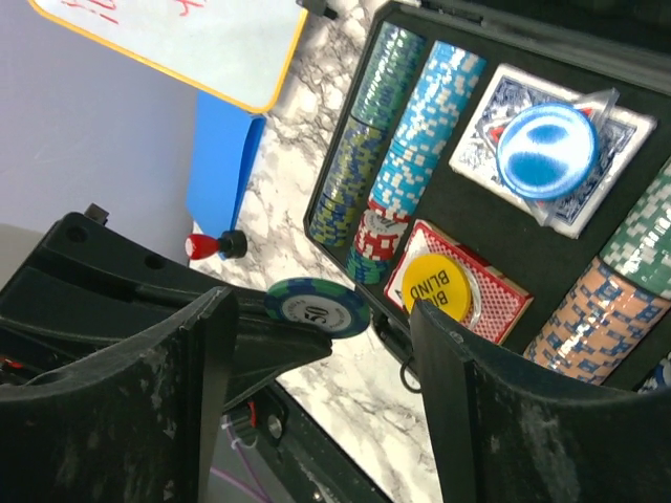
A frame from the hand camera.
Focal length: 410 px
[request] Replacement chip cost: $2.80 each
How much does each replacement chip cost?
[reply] Each replacement chip costs $2.80.
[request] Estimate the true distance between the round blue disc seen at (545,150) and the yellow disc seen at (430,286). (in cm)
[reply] About 10.5 centimeters, straight-line.
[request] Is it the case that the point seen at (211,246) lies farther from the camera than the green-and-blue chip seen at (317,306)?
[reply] yes
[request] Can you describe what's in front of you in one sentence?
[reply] My gripper is next to a poker chip at the edge of an open black case that holds rows of coloured chips, two decks of cards and larger round buttons, on a white marbled surface.
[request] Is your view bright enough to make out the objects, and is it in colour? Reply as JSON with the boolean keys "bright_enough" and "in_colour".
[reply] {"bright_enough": true, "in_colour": true}
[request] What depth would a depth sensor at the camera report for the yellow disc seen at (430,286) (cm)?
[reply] Maybe 26.7 centimeters.
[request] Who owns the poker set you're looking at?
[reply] Can't tell from the picture.
